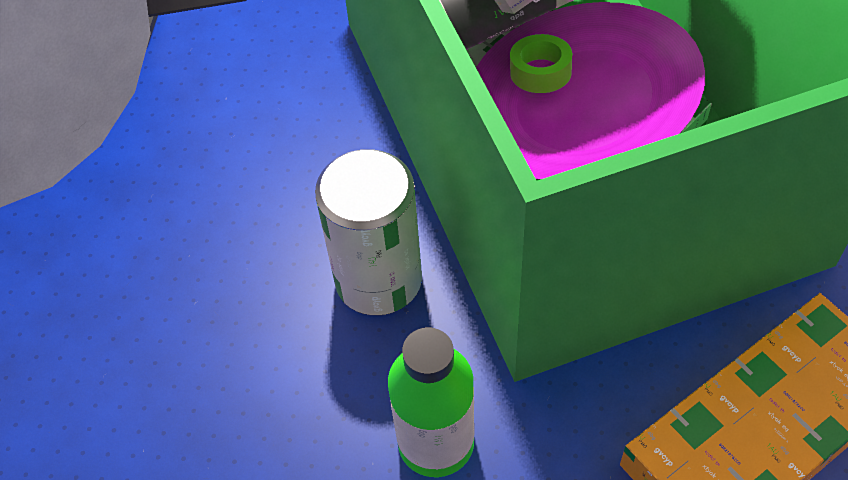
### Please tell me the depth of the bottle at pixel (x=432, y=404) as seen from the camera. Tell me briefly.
Roughly 24.8 inches.

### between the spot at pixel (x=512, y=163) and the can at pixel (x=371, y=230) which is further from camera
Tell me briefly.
the can at pixel (x=371, y=230)

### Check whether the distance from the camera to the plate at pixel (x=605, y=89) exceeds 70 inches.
No.

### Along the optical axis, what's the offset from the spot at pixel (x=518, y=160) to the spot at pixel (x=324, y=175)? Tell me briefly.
4.8 inches behind.

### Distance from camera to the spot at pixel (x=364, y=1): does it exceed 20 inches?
Yes.

